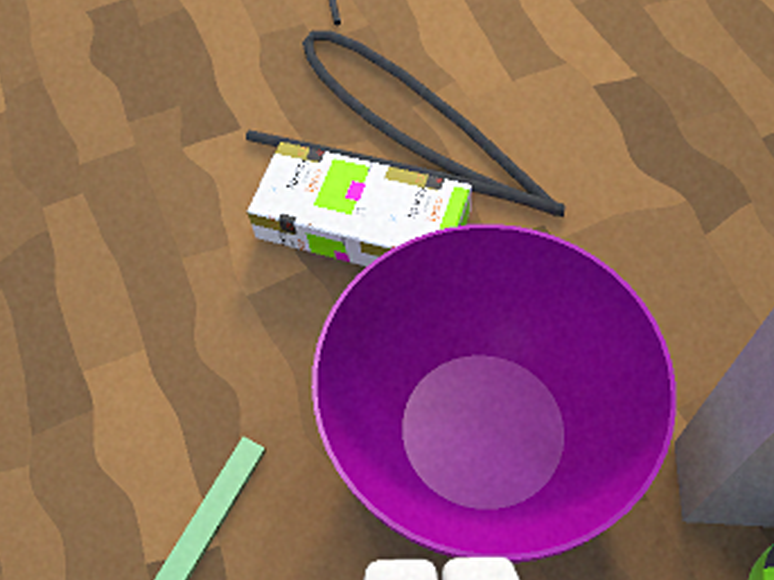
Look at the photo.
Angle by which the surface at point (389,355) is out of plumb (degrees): 36
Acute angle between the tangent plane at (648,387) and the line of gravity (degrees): 16
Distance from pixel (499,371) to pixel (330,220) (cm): 9
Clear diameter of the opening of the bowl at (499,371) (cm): 11
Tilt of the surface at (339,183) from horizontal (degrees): 0
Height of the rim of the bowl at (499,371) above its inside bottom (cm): 5
